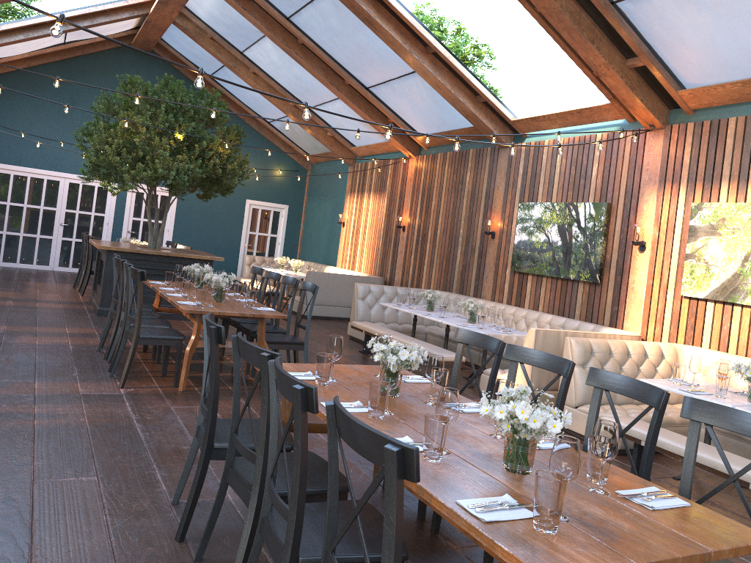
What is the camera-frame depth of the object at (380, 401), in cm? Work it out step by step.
Opposite edges: (380, 380), (376, 418)
Physical span across the line of sight: about 17.2 cm
Span in the image = sqrt((380 - 376)^2 + (418 - 380)^2) = 38 px
Focal length: about 650 px
Depth = focal length * physical span / span in the image = 650 * 17.2 / 38 = 294.2 cm
